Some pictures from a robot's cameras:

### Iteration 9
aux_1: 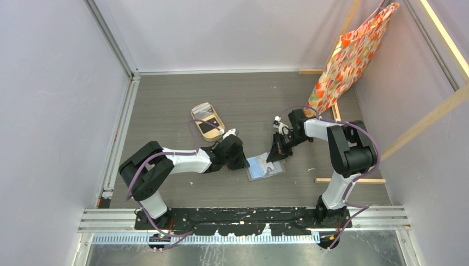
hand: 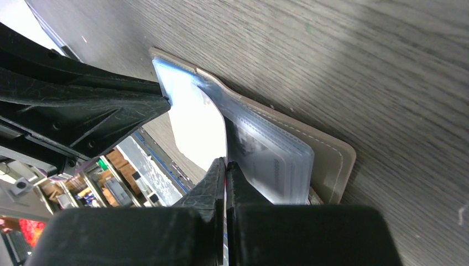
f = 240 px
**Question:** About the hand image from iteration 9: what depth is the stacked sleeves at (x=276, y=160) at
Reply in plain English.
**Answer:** From the look of it, the stacked sleeves at (x=276, y=160) are 4.4 inches from the camera.


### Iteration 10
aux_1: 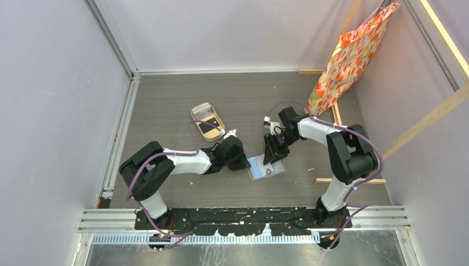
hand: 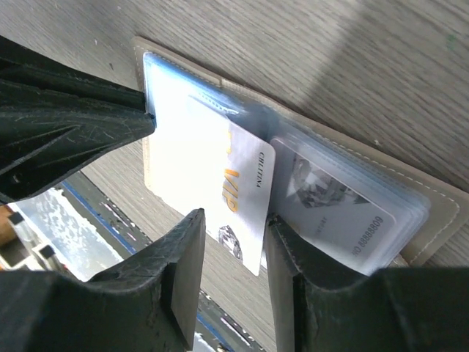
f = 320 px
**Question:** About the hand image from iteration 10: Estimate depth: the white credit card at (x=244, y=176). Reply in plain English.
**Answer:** Looking through the camera, the white credit card at (x=244, y=176) is about 5.5 inches away.

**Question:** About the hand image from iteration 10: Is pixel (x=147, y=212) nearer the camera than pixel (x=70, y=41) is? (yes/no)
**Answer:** No

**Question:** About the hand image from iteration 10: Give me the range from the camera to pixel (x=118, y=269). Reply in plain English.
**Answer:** The distance from the camera to pixel (x=118, y=269) comes out to 3.2 inches.

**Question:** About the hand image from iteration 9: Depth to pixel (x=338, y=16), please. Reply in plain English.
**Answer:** The distance between the lens and pixel (x=338, y=16) is 2.7 inches.

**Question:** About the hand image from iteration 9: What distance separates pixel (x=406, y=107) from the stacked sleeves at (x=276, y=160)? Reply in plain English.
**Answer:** The straight-line distance between pixel (x=406, y=107) and the stacked sleeves at (x=276, y=160) is 2.2 inches.

